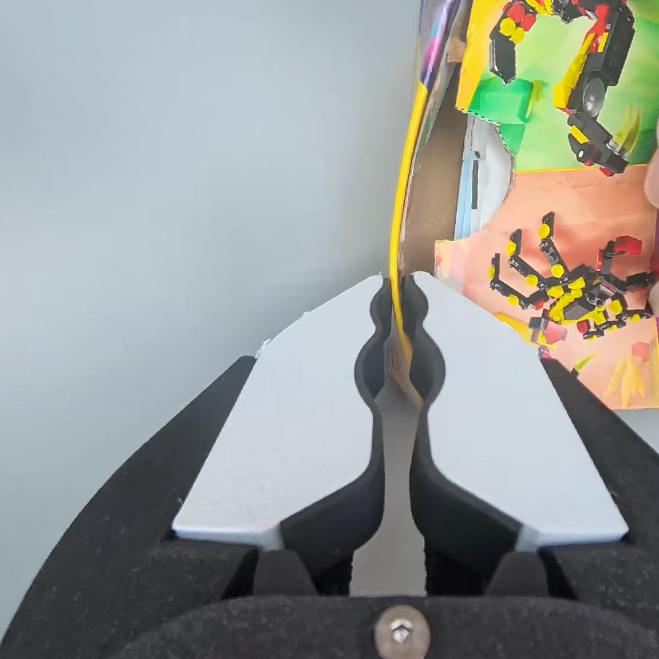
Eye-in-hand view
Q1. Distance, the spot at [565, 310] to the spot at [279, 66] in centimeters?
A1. 11 cm

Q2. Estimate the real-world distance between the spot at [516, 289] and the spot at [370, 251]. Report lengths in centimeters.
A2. 5 cm

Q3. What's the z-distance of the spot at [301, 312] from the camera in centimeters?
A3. 16 cm

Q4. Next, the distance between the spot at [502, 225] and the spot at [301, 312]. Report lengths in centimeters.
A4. 7 cm

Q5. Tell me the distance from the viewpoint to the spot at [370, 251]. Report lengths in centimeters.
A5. 16 cm

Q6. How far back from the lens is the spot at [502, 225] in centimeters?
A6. 12 cm

